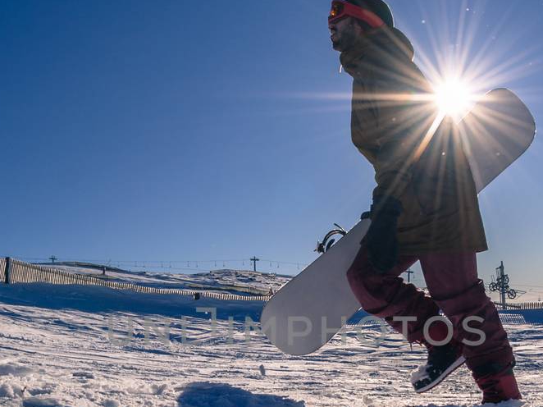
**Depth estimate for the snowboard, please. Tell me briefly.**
Roughly 3.8 metres.

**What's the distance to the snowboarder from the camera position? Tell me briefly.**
Close to 3.4 metres.

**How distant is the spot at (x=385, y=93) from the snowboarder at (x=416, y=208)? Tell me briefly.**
Straight line: 0.5 metres.

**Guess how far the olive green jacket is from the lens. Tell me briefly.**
Looks like 3.4 metres.

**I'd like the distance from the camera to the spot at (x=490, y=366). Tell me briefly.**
It's roughly 3.4 metres from the lens.

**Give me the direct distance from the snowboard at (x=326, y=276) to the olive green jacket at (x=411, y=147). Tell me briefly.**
0.7 metres or so.

